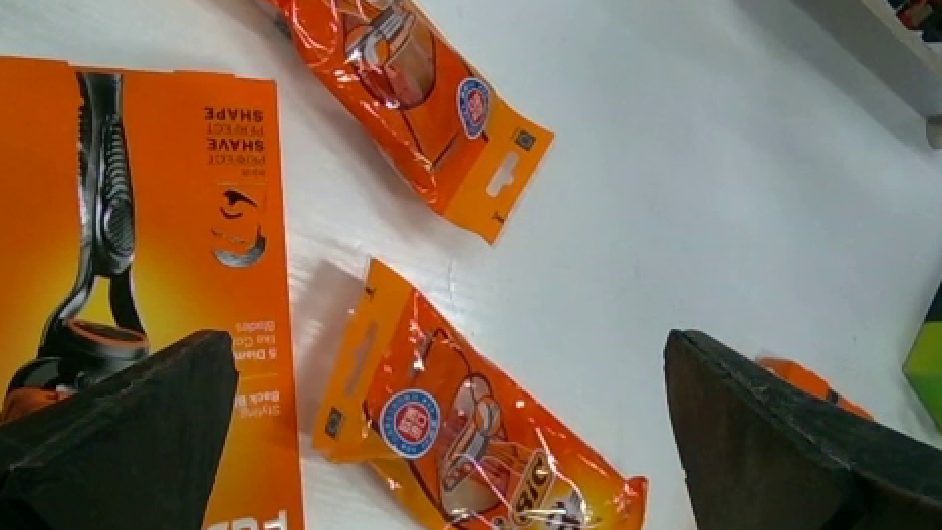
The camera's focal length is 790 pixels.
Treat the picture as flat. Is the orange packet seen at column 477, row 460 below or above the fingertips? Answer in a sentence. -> The orange packet seen at column 477, row 460 appears below the fingertips in the picture.
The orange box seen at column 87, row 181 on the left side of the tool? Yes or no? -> Yes.
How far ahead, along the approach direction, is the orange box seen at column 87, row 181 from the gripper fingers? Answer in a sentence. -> The fingertips would draw level with the orange box seen at column 87, row 181 after a forward move of 0.086 meters.
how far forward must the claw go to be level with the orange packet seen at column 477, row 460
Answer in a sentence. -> In the pointing direction, the distance still to close between the jaws and the orange packet seen at column 477, row 460 is 0.056 meters.
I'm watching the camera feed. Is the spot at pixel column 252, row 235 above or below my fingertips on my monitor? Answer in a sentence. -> In the picture, the spot at pixel column 252, row 235 is above the fingertips.
